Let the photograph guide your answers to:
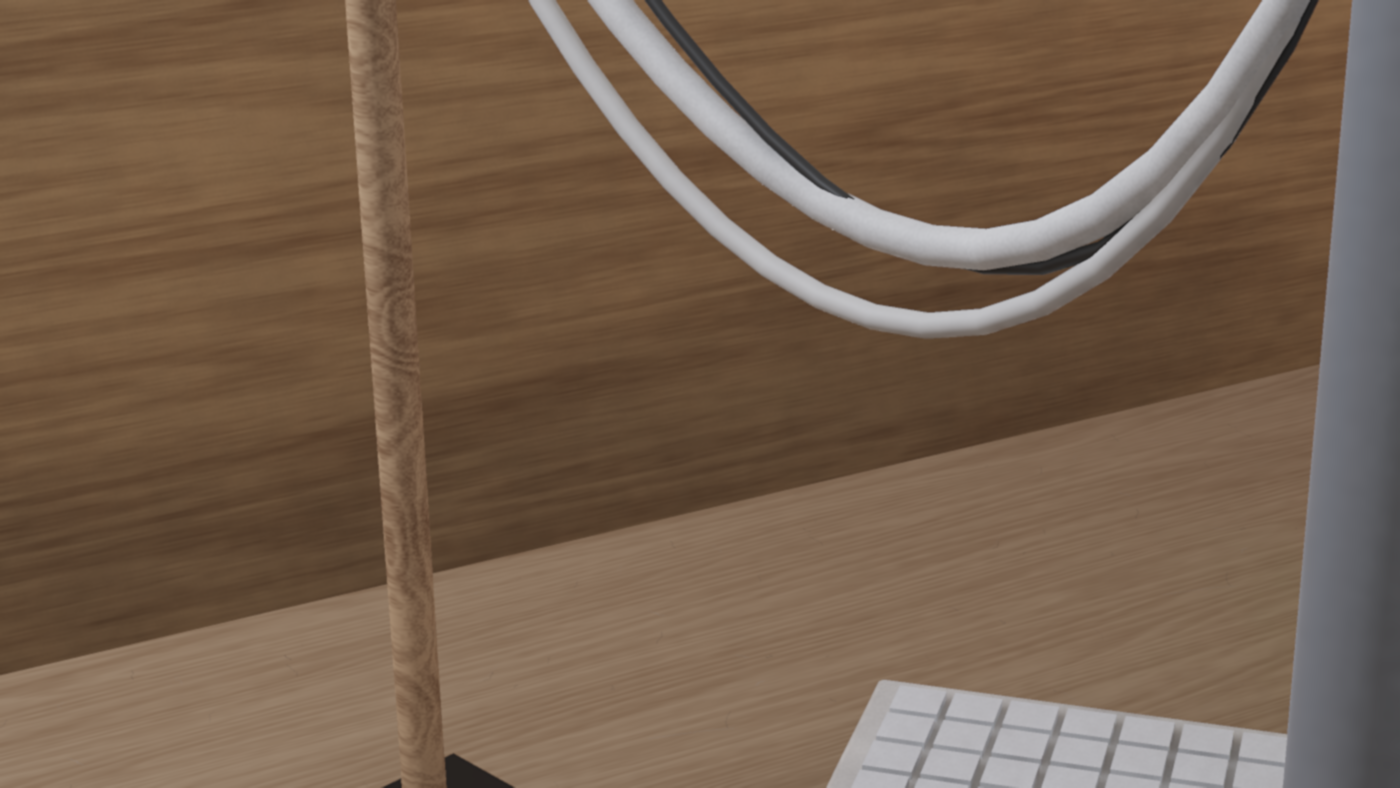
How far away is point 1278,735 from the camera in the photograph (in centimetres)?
76.6

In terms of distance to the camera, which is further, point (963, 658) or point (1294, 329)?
point (1294, 329)

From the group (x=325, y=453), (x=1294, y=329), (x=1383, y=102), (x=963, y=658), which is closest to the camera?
(x=1383, y=102)

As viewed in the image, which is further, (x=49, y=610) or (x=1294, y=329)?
(x=1294, y=329)

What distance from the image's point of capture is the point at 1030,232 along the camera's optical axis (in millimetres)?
475

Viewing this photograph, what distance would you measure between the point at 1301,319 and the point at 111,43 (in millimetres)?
653

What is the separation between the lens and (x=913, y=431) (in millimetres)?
1148

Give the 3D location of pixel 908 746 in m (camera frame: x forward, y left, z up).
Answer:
(0.757, -0.067, -0.114)

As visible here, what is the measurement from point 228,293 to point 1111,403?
0.475 metres

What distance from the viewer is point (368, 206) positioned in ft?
2.079

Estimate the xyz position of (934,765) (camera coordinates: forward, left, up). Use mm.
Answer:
(746, -75, -118)

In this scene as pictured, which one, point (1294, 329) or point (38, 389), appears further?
point (1294, 329)

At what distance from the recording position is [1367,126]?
15.84 inches

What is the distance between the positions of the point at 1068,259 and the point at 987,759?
318 mm

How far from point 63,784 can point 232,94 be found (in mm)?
292

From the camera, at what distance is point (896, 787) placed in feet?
2.409

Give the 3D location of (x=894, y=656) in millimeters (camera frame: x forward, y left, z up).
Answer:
(850, -70, -95)

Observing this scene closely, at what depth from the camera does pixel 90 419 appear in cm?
94.5

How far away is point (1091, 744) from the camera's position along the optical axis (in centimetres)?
75.7

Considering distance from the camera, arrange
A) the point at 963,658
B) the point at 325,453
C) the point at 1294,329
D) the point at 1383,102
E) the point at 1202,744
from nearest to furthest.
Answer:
the point at 1383,102
the point at 1202,744
the point at 963,658
the point at 325,453
the point at 1294,329

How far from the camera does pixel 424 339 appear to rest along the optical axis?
3.296ft

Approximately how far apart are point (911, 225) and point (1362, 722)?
0.140m

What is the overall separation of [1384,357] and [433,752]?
0.365m
